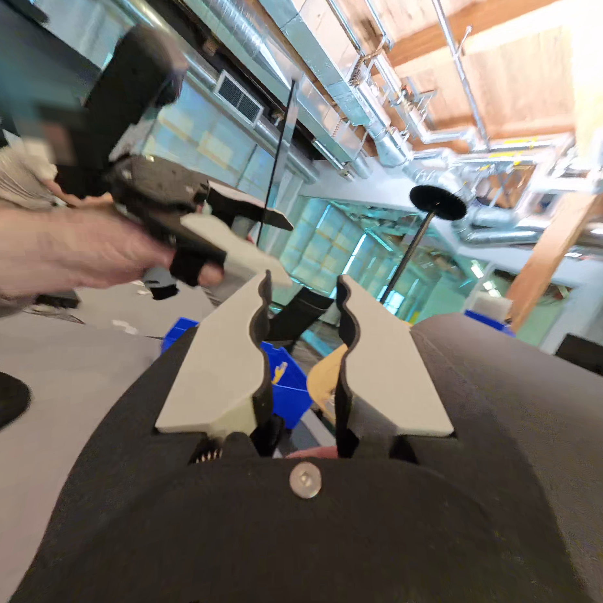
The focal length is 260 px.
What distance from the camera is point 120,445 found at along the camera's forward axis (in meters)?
0.059

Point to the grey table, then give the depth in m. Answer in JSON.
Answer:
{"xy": [60, 360], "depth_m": 0.433}

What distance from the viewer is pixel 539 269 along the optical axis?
2162mm

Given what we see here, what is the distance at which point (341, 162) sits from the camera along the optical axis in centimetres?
405.5

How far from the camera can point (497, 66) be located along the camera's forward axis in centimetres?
229.6

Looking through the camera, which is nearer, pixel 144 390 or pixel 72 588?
pixel 72 588

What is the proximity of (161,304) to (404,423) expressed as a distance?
1114mm

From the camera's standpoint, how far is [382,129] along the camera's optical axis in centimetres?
294.0

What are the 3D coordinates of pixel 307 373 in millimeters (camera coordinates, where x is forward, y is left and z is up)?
(3100, -69, -859)

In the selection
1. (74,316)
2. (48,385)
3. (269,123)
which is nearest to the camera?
(48,385)

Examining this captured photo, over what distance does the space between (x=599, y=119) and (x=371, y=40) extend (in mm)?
2150

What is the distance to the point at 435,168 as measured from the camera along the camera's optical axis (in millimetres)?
3031

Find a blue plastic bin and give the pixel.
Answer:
(289, 387)

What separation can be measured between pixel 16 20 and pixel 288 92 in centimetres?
238.9

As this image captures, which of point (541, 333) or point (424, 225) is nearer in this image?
point (424, 225)

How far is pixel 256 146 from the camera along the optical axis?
4.974 meters

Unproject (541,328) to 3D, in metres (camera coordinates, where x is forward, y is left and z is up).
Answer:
(3.235, -3.009, -0.342)

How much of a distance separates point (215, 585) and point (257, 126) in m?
4.974

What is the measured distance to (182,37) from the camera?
362.3cm
